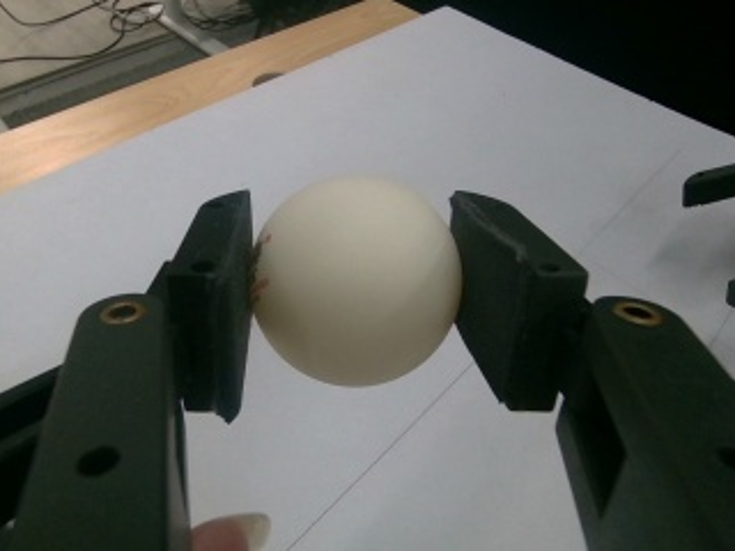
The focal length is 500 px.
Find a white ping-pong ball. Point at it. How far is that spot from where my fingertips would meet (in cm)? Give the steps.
Where the fingertips would meet: at (341, 254), depth ≈ 10.8 cm
White ping-pong ball: at (357, 265), depth ≈ 9.7 cm
Forward = object depth - fingertip depth = 9.7 - 10.8 = -1.1 cm
Right of the fingertips ≈ 0.3 cm
Down from the fingertips ≈ 0.3 cm
Total distance = √(forward² + right² + down²) = √((-1.1)² + 0.3² + 0.3²) = 1.2 cm
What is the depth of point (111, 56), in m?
1.820
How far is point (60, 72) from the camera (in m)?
1.726
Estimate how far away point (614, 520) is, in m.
0.064
